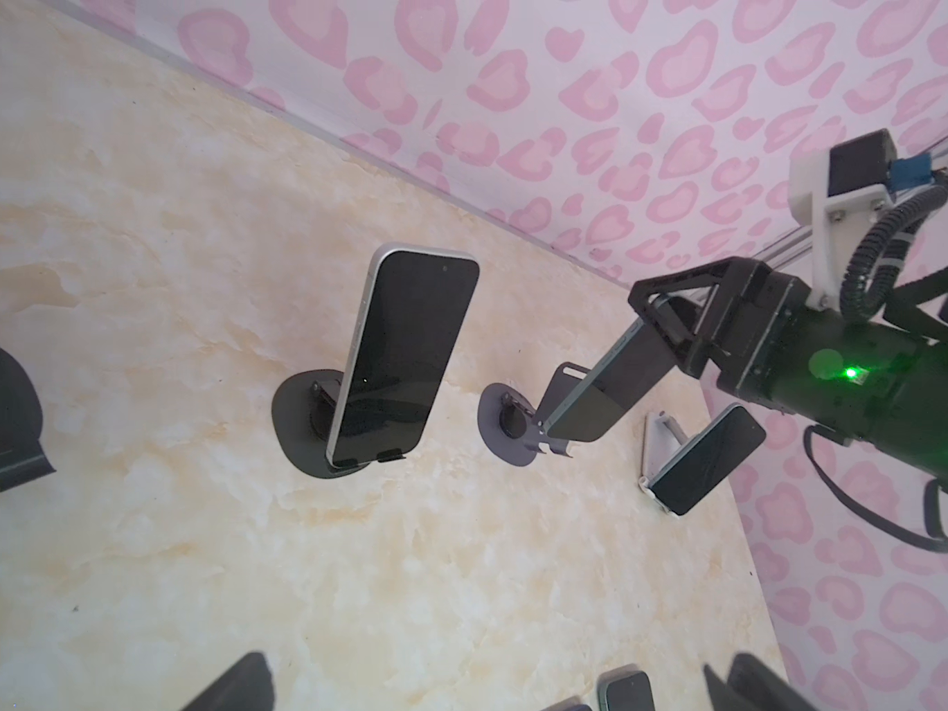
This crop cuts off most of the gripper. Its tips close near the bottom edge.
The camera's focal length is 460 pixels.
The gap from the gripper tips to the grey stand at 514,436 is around 38.8 centimetres.
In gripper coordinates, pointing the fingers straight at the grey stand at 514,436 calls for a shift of 2.6 centimetres right and 14.7 centimetres down.
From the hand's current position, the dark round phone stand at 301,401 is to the left.
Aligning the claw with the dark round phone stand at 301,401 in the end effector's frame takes 14.2 centimetres left and 6.2 centimetres down.
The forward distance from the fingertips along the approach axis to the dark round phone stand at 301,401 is 26.0 centimetres.
